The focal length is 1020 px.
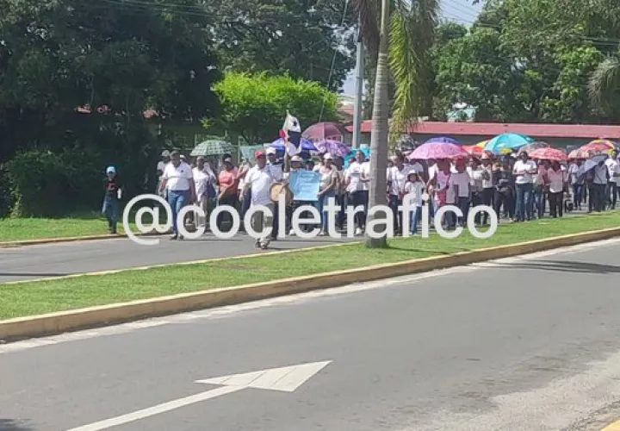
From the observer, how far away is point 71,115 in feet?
101

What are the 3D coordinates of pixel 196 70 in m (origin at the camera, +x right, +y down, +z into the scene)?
(-3.60, -4.61, 32.38)

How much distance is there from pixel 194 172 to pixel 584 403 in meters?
15.0

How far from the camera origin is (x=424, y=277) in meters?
15.3

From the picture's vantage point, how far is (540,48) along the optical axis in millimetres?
52031

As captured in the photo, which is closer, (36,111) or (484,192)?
(484,192)

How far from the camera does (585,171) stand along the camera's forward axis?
94.4ft

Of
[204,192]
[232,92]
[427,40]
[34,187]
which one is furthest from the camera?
[232,92]

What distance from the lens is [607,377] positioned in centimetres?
874

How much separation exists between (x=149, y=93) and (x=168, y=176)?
401 inches

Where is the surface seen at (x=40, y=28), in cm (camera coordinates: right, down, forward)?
(-768, -534, 2908)

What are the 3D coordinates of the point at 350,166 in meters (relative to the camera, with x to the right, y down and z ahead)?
(0.85, -1.04, 21.69)

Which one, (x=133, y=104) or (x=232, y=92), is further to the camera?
(x=232, y=92)

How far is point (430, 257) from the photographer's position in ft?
54.2

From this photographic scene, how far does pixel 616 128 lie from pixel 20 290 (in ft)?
126

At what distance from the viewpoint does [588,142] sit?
4456 centimetres

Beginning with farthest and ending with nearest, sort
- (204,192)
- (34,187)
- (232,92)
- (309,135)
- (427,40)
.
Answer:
(232,92), (309,135), (34,187), (204,192), (427,40)

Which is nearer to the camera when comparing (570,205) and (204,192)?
(204,192)

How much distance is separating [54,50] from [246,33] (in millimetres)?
25792

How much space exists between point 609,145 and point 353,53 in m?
22.2

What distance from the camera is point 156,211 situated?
914 inches

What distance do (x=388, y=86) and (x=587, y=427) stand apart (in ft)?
38.9

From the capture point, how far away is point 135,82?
29.8 metres
